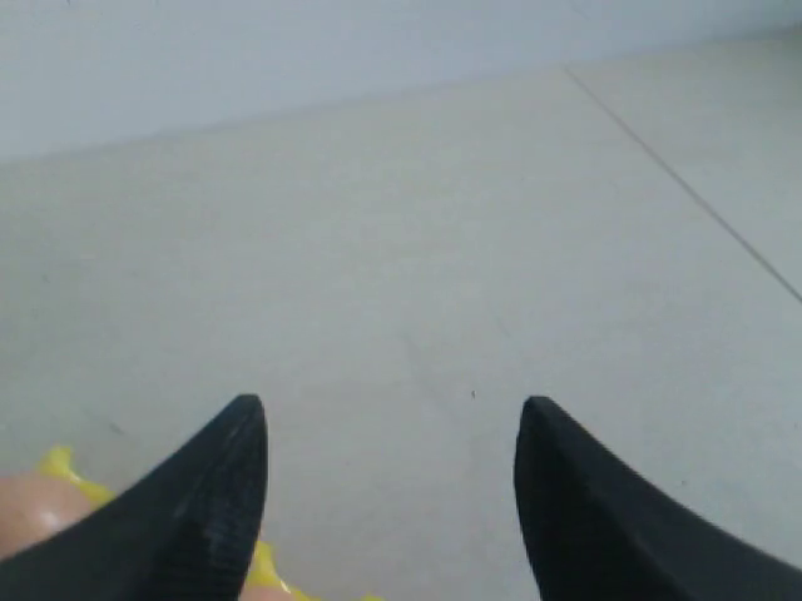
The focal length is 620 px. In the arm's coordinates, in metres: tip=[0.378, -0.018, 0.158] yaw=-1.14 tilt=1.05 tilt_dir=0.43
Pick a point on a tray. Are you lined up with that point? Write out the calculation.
Tray: at (62, 470)
Where the gripper would land, going straight down: below the picture
Offset right in the picture ≈ -0.130 m
Offset up in the picture ≈ 0.048 m
Picture right, in the arm's axes = (cos(yaw), sin(yaw)) = (cos(-1.14), sin(-1.14)) = (0.418, -0.909)
Picture up, in the arm's axes = (-sin(yaw), cos(yaw)) = (0.909, 0.418)
Move = offset right · picture right + offset up · picture up = -0.130 · (0.418, -0.909) + 0.048 · (0.909, 0.418) = (-0.011, 0.138) m
New position = tip + move = (0.378, -0.018) + (-0.011, 0.138) = (0.367, 0.120) m
Length of the move = √((-0.011)² + 0.138²) = 0.138 m
Lined up (within 0.02 m)? 0.138 ≥ 0.02, so no
